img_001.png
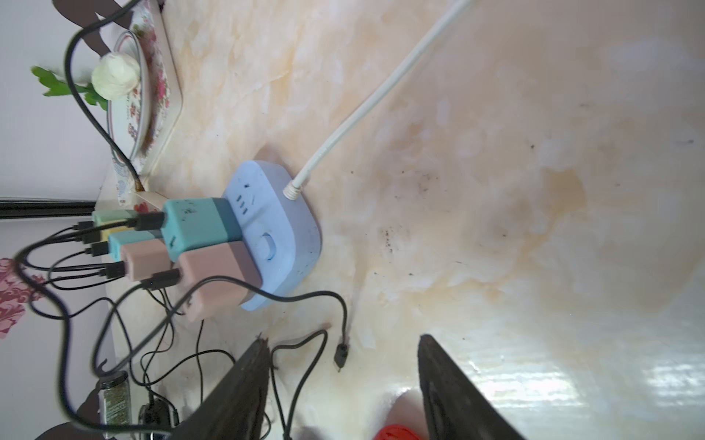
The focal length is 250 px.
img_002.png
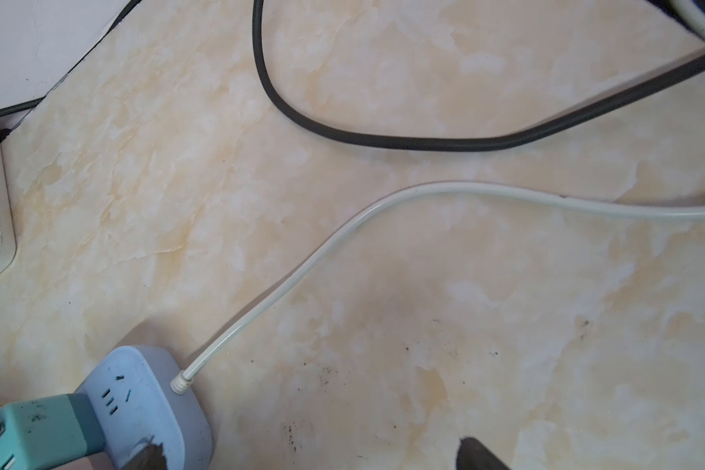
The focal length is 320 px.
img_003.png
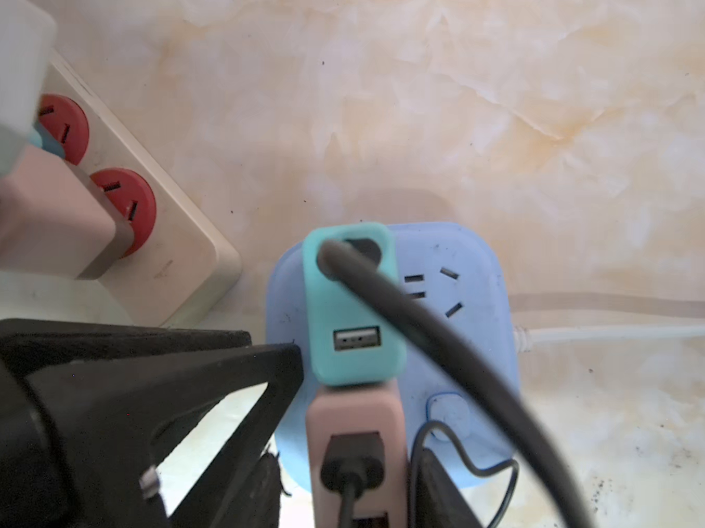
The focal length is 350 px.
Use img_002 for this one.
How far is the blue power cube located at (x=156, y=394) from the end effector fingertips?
146 mm
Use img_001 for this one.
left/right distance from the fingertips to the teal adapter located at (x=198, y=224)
107 mm left
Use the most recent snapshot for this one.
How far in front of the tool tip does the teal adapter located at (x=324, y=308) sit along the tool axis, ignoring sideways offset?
17 mm
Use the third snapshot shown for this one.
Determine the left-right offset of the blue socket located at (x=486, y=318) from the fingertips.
55 mm right
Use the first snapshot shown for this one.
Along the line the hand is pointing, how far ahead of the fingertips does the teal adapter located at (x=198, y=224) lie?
95 mm
